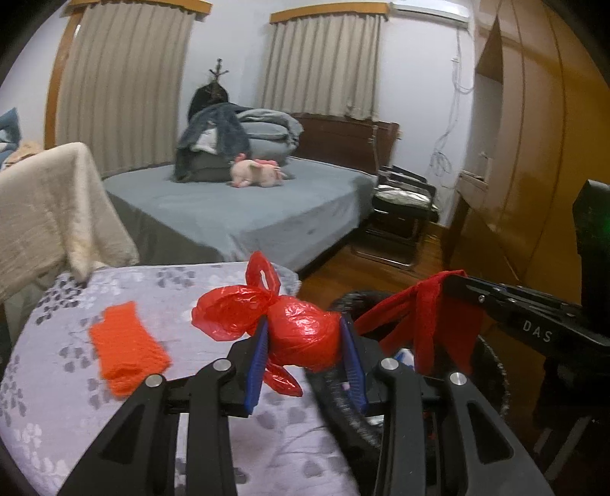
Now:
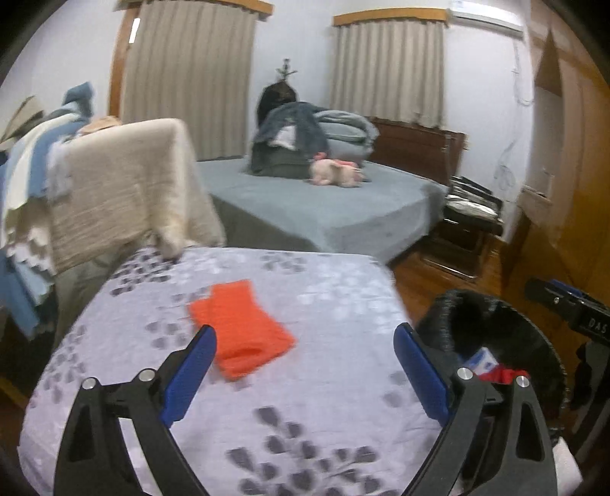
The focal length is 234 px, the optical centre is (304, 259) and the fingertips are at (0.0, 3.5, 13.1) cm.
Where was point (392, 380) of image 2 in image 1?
[266, 399]
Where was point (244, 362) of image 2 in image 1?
[126, 382]
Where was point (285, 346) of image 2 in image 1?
[162, 365]
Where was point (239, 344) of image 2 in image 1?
[117, 366]
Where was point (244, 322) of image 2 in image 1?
[126, 343]
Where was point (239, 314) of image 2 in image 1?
[123, 336]
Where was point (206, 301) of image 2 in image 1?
[102, 325]
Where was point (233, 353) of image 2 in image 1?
[115, 374]
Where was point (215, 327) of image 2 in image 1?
[103, 350]
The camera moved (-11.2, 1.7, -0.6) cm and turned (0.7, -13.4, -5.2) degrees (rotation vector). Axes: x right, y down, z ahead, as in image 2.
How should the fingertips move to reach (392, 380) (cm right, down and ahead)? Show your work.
Match in image 1: (266, 399)
Lens distortion: too large to triangulate
Depth ≈ 25.0 cm
Right of the camera ≈ 11.0 cm
Down from the camera ≈ 15.1 cm
Offset = (right, down, depth) - fingertips = (11.0, 15.1, 25.0) - (0.0, 3.5, 13.1) = (11.0, 11.6, 11.9) cm
Between the fingers? no
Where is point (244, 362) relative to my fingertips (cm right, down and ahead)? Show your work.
Match in image 1: (126, 382)
Lens distortion: too large to triangulate
Depth ≈ 24.6 cm
Right of the camera ≈ -6.9 cm
Down from the camera ≈ 11.9 cm
Offset = (right, down, depth) - fingertips = (-6.9, 11.9, 24.6) - (0.0, 3.5, 13.1) = (-6.9, 8.4, 11.5) cm
Between the fingers? no
